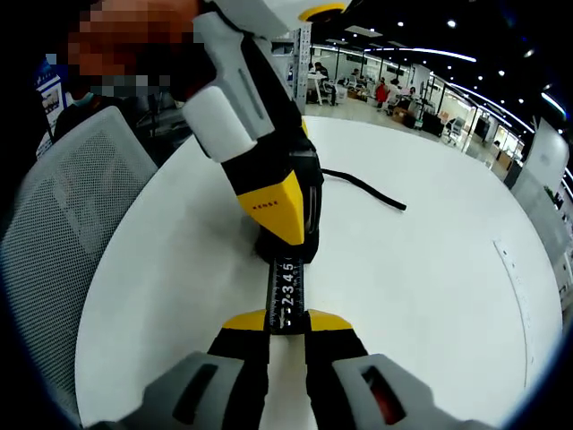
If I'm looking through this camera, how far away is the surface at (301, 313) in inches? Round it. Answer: The depth is 5 in.
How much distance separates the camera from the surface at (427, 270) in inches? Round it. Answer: 6 in or so.
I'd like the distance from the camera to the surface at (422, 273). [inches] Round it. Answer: Around 6 in.
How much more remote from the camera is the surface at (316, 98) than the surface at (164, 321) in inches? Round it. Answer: Roughly 139 in farther from the camera.
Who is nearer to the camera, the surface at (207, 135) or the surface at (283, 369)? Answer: The surface at (207, 135).
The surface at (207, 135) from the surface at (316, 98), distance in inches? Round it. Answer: I'd say 180 in.
